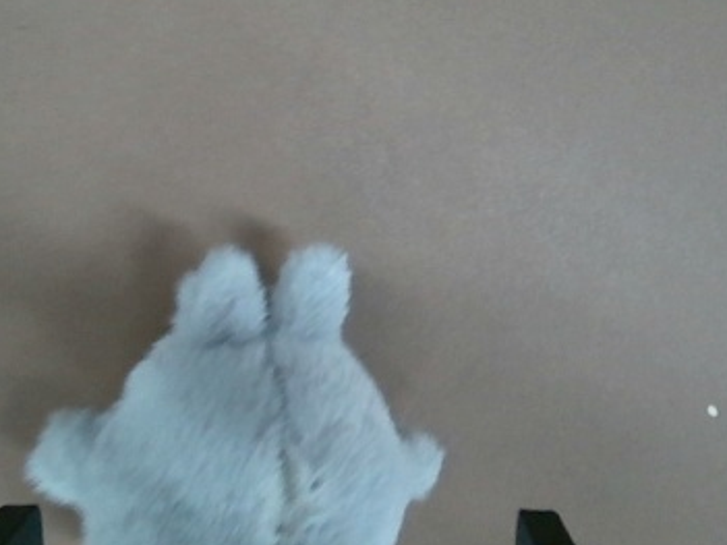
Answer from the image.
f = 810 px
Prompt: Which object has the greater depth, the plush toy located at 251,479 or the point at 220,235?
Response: the point at 220,235

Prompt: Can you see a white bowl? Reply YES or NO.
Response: NO

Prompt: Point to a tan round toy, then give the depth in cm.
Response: There isn't a tan round toy in this view.

